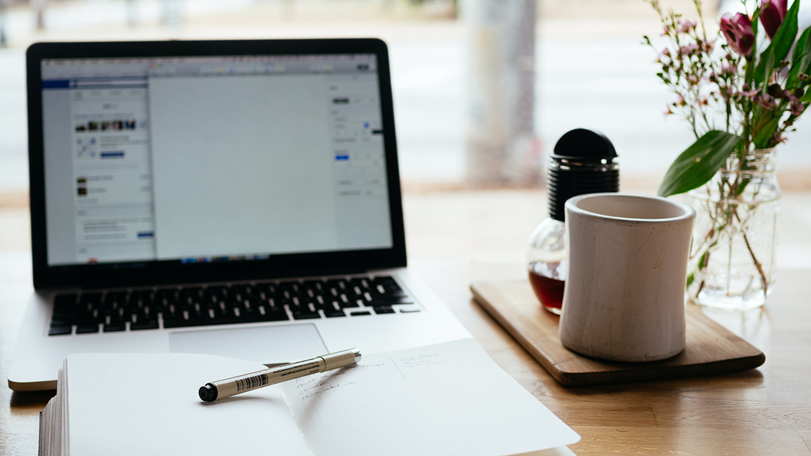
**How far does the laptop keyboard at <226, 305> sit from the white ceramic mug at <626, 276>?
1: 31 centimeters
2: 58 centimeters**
1

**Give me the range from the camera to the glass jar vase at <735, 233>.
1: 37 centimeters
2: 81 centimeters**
2

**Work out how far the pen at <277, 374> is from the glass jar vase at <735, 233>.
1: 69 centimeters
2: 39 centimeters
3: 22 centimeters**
2

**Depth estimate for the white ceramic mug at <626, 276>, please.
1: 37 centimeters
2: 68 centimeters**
2

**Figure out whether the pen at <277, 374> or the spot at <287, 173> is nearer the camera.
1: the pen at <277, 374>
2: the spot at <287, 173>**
1

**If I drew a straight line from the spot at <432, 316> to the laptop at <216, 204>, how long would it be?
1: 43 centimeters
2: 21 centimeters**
2

